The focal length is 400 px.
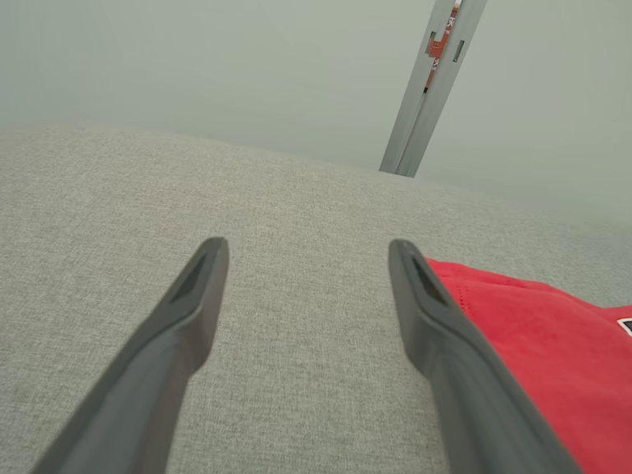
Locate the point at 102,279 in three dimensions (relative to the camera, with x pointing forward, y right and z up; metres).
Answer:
(0.236, -0.131, -0.026)

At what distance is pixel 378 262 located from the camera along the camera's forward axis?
0.307 metres

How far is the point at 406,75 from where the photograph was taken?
2.268 ft

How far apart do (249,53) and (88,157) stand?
40.1cm

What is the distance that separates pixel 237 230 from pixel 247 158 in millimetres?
145

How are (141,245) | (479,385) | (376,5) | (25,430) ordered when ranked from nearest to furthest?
(479,385)
(25,430)
(141,245)
(376,5)

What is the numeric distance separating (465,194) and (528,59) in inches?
15.10

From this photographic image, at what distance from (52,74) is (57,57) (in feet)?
0.109

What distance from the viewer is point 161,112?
0.717m

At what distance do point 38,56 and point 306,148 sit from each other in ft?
1.657

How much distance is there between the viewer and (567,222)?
465 millimetres

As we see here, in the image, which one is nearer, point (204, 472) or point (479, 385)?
point (479, 385)

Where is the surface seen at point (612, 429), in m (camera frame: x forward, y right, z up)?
(0.197, 0.145, -0.094)

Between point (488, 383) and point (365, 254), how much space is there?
0.245 m

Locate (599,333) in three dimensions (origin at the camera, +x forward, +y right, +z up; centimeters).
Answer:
(23.9, 16.7, -5.7)

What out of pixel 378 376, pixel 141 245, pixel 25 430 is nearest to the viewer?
pixel 25 430

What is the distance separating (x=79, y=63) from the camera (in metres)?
0.664

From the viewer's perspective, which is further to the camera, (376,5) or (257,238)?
(376,5)

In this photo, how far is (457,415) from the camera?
67 mm

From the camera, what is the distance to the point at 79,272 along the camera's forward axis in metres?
0.237

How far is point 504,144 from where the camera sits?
765 millimetres

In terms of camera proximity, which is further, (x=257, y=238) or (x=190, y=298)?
(x=257, y=238)

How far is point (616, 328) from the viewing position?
0.801 ft
